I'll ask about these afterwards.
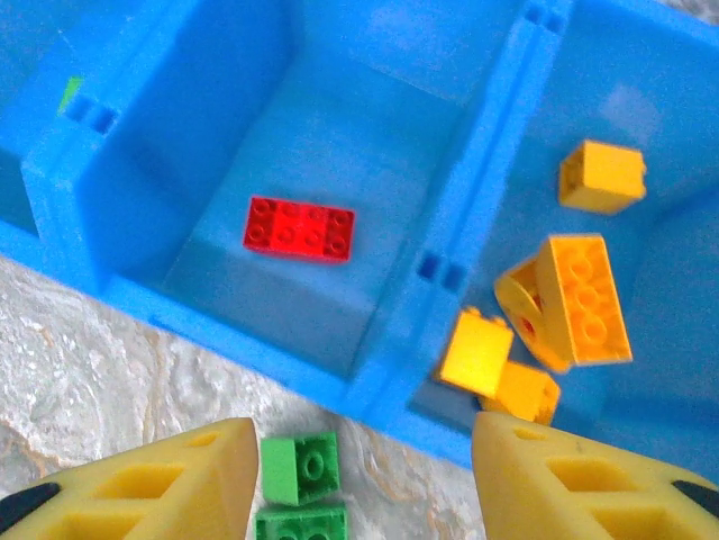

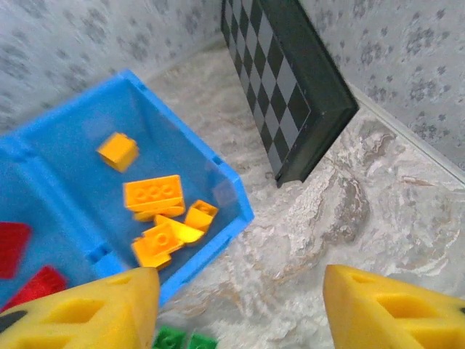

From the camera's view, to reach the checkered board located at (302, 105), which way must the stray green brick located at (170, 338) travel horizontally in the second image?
Right.
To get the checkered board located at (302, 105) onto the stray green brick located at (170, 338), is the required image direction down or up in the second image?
Down.
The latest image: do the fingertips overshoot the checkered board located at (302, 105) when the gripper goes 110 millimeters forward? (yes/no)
No.
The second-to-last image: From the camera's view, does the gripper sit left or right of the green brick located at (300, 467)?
Right.
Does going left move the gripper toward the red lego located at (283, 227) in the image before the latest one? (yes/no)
Yes.
